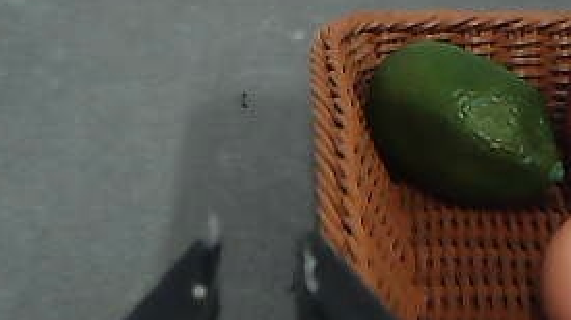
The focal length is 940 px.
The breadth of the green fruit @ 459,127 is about 5.7 centimeters.
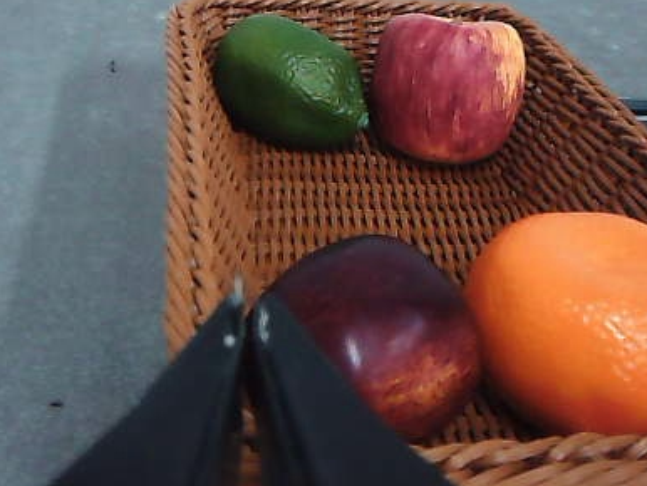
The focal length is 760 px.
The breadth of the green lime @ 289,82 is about 5.7 centimeters.
